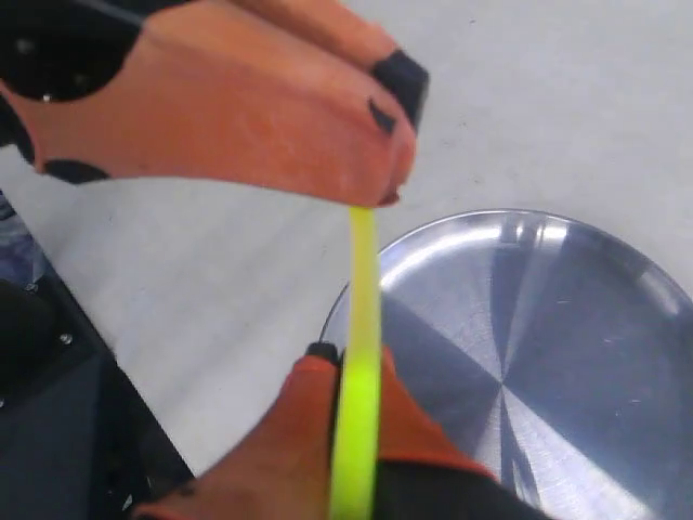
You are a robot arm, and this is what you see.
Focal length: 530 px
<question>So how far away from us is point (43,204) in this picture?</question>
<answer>Depth: 58.2 centimeters.</answer>
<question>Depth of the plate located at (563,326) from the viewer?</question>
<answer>Roughly 36.5 centimeters from the viewpoint.</answer>
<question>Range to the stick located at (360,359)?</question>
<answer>Around 10.0 centimeters.</answer>
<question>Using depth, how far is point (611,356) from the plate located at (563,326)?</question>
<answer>Straight line: 3.3 centimeters.</answer>
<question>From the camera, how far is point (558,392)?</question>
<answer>The camera is 34.7 centimeters from point (558,392).</answer>
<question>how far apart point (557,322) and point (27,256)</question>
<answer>Close to 49.4 centimeters.</answer>
